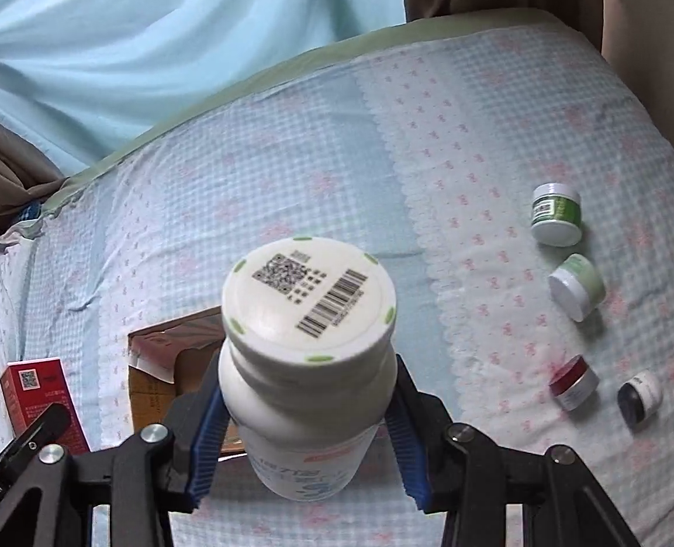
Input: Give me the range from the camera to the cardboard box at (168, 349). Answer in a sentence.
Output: In this image, the depth of the cardboard box at (168, 349) is roughly 19.3 inches.
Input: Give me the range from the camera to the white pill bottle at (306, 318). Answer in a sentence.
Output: In this image, the depth of the white pill bottle at (306, 318) is roughly 2.9 inches.
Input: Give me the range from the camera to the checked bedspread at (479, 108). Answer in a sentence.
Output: In this image, the depth of the checked bedspread at (479, 108) is roughly 19.7 inches.
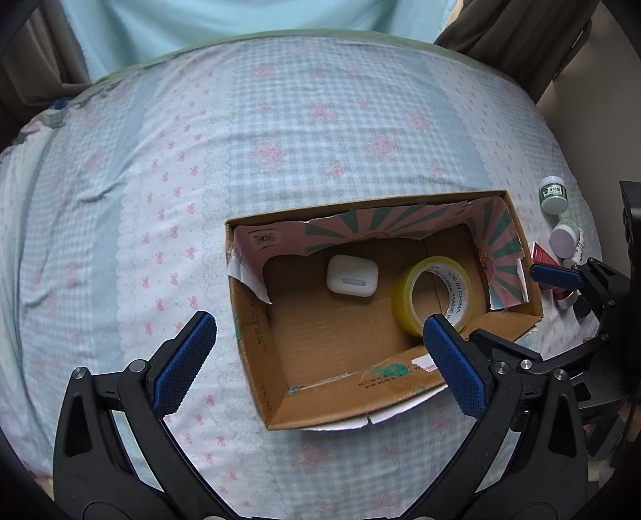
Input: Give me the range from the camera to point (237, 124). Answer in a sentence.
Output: In this image, the depth of point (237, 124) is roughly 13.1 inches.
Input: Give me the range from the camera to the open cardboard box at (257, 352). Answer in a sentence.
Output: In this image, the depth of the open cardboard box at (257, 352) is roughly 7.2 inches.
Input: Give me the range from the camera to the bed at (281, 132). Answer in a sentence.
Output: In this image, the depth of the bed at (281, 132) is roughly 13.1 inches.
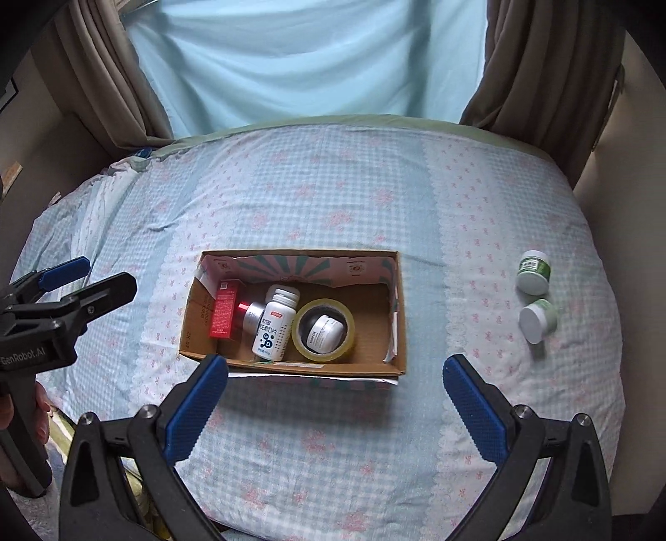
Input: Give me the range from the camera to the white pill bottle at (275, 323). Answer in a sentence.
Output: In this image, the depth of the white pill bottle at (275, 323) is roughly 14.4 inches.
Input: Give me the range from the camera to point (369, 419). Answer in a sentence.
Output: In this image, the depth of point (369, 419) is roughly 13.6 inches.
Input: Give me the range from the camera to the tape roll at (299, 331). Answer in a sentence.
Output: In this image, the depth of the tape roll at (299, 331) is roughly 14.8 inches.
